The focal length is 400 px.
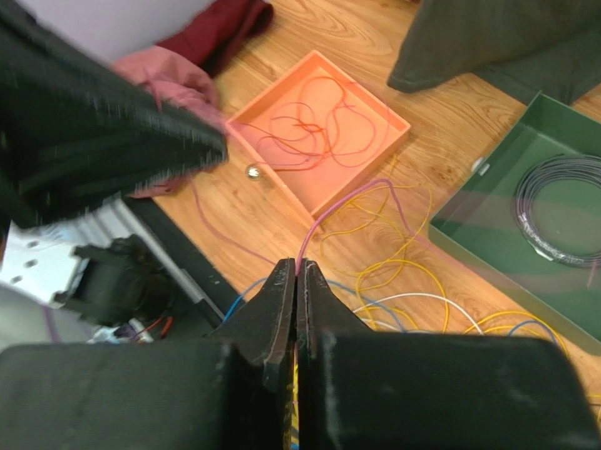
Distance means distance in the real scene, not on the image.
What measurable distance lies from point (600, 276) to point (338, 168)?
0.302 meters

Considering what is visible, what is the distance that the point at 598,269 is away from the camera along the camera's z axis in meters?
0.404

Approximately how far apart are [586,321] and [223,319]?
38.9 cm

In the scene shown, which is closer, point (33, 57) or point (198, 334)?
point (33, 57)

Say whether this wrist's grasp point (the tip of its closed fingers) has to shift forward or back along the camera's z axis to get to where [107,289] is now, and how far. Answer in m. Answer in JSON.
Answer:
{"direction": "forward", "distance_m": 0.238}

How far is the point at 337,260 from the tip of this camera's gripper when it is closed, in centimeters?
33.5

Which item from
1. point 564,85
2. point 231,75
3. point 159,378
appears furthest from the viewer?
point 231,75

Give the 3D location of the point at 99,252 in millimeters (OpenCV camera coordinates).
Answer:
(-197, 27, 390)

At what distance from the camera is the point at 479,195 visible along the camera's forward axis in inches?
17.99

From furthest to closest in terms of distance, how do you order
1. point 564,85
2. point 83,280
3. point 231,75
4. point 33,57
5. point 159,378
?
point 231,75 → point 564,85 → point 83,280 → point 33,57 → point 159,378

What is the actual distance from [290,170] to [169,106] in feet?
1.224

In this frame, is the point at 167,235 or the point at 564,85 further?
the point at 167,235

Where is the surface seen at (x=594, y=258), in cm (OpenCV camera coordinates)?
(28.9, 3.3, 39.8)

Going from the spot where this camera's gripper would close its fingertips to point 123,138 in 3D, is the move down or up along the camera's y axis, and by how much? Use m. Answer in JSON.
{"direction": "up", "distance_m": 0.050}

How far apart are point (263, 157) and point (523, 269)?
340 millimetres

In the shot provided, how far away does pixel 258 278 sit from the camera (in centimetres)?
49.9

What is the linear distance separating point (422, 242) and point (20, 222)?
39.7 centimetres

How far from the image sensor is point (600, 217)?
420 mm

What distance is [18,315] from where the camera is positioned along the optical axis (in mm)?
578

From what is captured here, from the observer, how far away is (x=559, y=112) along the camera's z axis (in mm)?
421

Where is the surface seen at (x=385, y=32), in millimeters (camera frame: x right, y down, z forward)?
(120, -274, 570)

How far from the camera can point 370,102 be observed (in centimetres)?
51.8

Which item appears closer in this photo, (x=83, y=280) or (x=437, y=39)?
(x=83, y=280)

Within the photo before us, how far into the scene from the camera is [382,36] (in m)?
0.569

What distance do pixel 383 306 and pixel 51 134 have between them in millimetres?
376

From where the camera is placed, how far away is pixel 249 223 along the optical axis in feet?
1.732

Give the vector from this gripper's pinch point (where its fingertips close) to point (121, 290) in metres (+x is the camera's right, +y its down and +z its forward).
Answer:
(-0.174, 0.048, 0.244)
